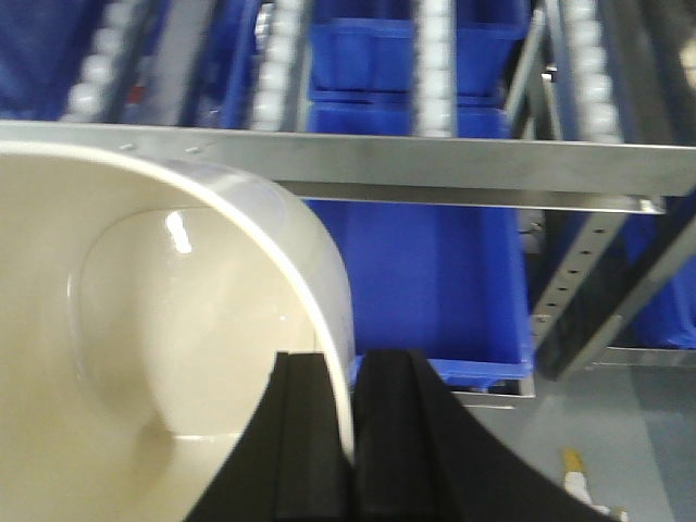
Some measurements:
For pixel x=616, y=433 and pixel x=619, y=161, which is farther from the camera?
Pixel x=616, y=433 sits farther back.

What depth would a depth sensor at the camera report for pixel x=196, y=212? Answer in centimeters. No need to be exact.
It's 17 cm away.

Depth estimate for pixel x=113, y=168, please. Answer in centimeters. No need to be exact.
Around 14 cm.

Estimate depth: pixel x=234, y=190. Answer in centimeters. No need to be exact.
11 cm or so.

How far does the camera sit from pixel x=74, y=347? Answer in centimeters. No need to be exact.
About 17 cm.

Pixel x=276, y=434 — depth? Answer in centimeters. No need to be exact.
Maybe 8 cm.

